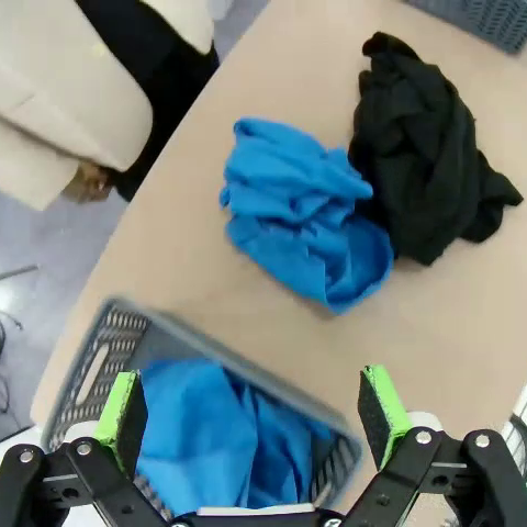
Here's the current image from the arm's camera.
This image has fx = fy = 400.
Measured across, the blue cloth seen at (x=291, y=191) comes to 210 millimeters.
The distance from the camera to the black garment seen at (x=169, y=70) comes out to 585 millimeters.
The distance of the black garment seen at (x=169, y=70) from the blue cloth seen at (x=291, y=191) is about 365 millimeters.
